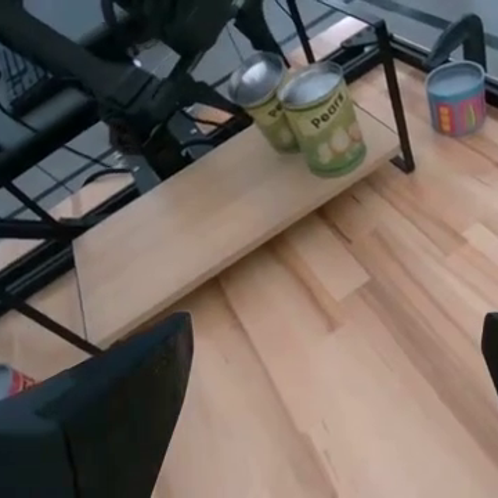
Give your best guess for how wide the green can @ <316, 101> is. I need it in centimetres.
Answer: 6.3
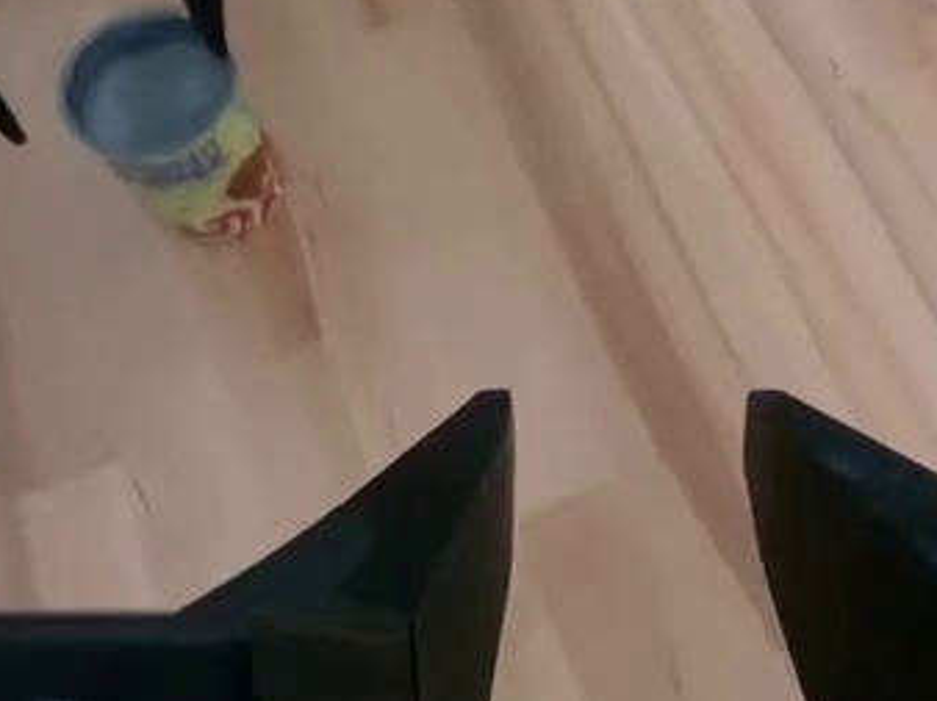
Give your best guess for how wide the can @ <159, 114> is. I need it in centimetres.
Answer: 5.8
